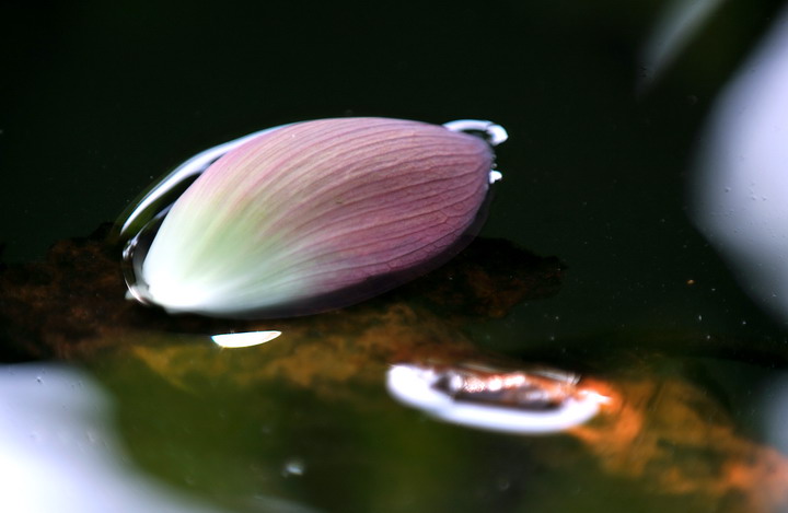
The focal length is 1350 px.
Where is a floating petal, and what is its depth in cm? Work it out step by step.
Location: (317, 217)
Edges: (137, 272), (505, 138)
Size in the image = √((505 - 137)² + (272 - 138)²) = 392 px
Actual size ≈ 8.0 cm
Distance = focal length · actual size / size in the image = 1350 · 8.0 / 392 = 27.6 cm
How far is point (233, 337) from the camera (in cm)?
27.5
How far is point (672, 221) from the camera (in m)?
0.304
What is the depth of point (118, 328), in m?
0.277
